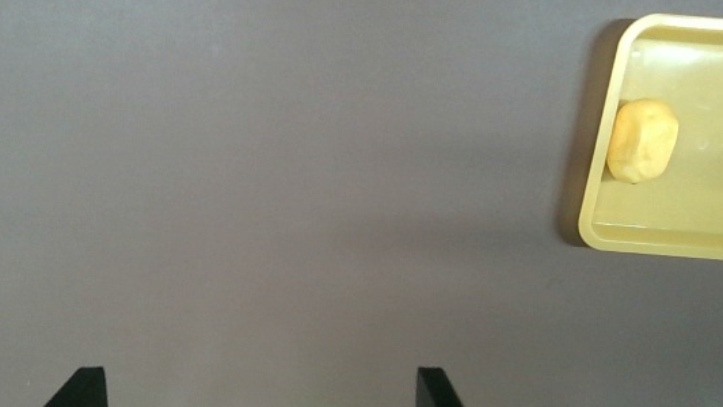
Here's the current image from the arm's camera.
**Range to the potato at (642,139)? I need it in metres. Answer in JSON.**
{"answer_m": 0.553}

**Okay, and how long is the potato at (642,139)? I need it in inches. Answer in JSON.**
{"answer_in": 3.7}

